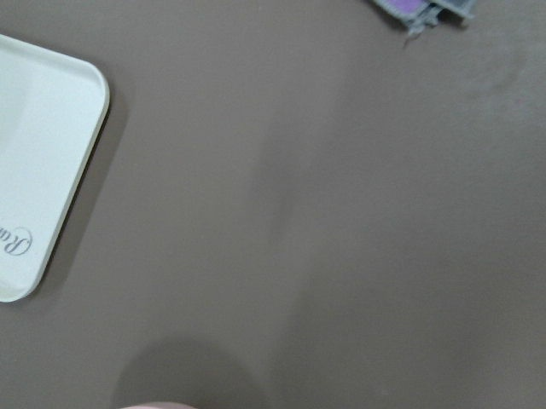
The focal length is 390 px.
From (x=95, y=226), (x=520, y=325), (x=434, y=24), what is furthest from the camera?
(x=95, y=226)

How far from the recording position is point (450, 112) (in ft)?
0.871

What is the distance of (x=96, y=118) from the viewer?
0.328 metres

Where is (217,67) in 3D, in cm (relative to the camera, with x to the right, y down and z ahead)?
(-4.6, -10.9, 31.6)

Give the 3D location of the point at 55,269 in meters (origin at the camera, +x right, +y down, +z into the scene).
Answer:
(-0.187, 0.057, 0.337)

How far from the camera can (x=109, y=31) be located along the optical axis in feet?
1.147

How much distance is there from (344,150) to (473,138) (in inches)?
3.33

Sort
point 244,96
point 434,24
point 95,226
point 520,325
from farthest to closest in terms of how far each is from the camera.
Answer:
1. point 95,226
2. point 244,96
3. point 434,24
4. point 520,325

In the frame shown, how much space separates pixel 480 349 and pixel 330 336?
0.094 metres

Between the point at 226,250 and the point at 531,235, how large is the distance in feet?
0.669

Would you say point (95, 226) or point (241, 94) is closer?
point (241, 94)

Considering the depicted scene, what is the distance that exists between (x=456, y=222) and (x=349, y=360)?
4.55 inches

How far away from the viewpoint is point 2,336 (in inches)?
13.56

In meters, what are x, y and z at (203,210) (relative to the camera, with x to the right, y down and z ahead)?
(-0.055, 0.005, 0.306)

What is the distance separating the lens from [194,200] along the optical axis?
309 mm

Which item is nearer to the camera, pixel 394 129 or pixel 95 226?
pixel 394 129

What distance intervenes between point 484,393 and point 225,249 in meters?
0.194

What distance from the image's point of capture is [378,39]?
28.4cm

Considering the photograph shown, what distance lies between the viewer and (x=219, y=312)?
0.293m

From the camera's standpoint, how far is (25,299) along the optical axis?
1.123 feet

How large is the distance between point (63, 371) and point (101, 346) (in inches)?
1.66

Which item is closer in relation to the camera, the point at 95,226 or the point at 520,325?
the point at 520,325

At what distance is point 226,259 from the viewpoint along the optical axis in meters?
0.296
